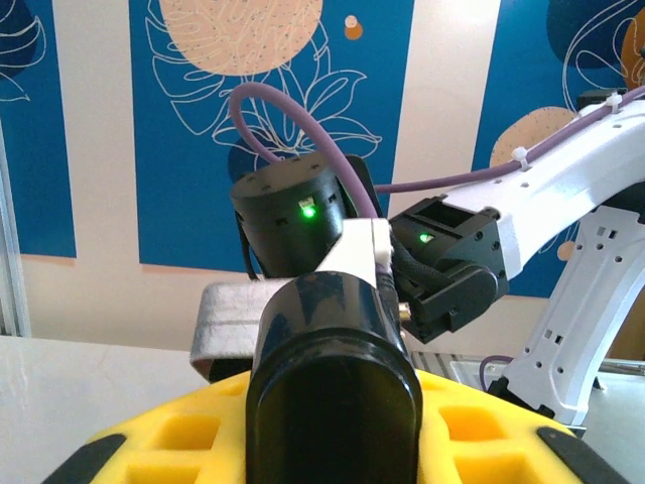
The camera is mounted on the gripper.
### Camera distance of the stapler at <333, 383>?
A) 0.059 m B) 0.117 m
A

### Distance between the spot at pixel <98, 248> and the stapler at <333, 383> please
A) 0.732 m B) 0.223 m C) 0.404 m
A

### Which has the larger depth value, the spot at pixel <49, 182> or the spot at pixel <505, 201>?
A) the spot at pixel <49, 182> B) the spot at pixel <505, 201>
A

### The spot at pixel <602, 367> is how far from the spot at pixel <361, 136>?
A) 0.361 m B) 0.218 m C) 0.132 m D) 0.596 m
D

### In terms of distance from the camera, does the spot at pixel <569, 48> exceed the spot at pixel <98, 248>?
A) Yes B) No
B

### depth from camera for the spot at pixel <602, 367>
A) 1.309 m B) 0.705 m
B

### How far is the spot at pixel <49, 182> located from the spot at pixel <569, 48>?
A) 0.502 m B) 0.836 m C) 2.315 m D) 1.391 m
B

